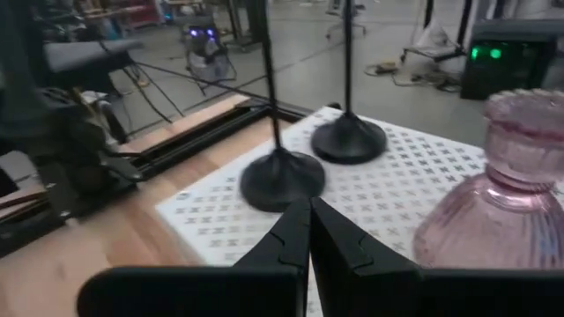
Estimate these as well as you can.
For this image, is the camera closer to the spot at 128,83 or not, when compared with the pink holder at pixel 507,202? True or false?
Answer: false
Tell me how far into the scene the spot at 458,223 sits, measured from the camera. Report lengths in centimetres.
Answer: approx. 13.7 cm
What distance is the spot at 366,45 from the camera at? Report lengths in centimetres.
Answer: approx. 397.4 cm
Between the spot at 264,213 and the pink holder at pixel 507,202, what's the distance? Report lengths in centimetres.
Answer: approx. 13.7 cm
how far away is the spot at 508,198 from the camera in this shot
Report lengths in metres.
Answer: approx. 0.120 m
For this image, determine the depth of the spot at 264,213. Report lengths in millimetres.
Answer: approx. 203 mm
